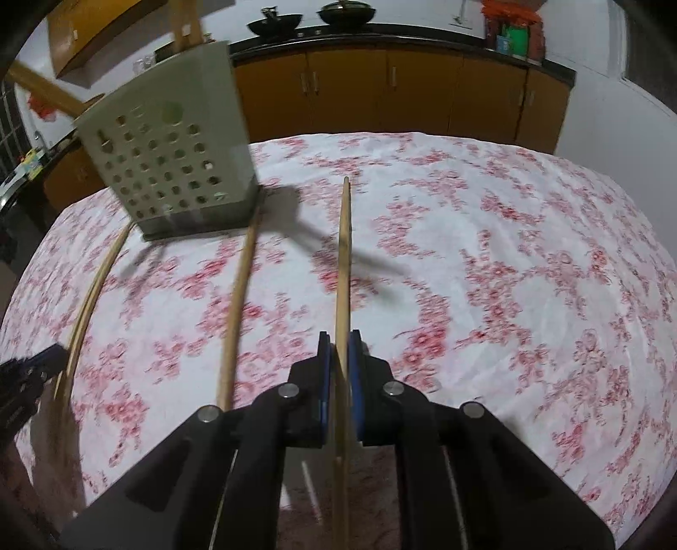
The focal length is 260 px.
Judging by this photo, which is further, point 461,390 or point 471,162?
point 471,162

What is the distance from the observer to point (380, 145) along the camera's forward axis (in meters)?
0.27

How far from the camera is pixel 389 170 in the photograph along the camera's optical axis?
0.24 meters

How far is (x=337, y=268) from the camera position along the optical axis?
0.17m

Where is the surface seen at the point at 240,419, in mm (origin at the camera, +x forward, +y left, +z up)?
(68, 30, -44)

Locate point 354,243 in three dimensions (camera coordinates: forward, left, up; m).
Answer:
(0.179, -0.012, 0.023)

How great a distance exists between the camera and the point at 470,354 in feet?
0.40

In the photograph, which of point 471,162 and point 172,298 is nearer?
point 172,298

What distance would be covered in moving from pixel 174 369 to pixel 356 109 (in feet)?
4.48

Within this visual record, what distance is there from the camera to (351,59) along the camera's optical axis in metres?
0.91

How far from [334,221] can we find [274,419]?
6.10 inches

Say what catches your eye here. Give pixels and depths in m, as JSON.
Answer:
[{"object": "holder", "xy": [169, 160], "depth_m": 0.145}, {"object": "single chopstick", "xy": [344, 253], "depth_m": 0.169}]

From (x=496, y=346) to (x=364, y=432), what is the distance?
10.0cm

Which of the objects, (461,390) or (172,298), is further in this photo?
(172,298)

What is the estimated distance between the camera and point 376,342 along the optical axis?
13.3 centimetres

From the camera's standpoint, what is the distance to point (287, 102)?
1.09 metres

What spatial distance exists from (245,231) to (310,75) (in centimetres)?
122.3

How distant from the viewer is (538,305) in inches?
5.27
